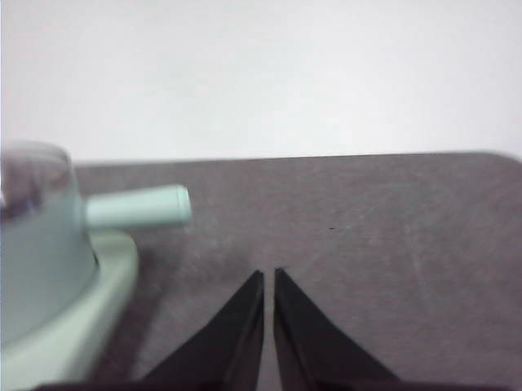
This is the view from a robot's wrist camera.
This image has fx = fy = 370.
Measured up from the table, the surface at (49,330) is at 5.5 centimetres.
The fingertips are 16.0 centimetres off the table.
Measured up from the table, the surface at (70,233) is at 10.8 centimetres.
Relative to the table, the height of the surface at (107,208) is 11.7 centimetres.
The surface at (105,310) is 4.8 centimetres above the table.
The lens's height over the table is 23.7 centimetres.
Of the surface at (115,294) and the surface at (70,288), the surface at (115,294) is lower.
